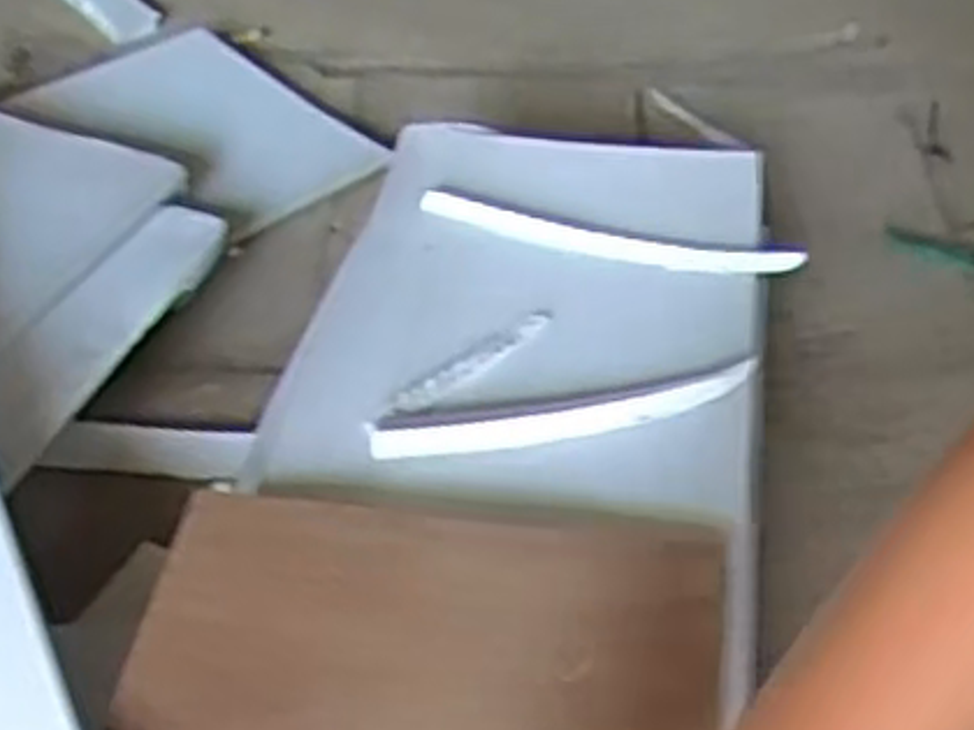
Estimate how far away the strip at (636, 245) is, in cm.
77.7
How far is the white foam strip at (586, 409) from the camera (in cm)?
67.1
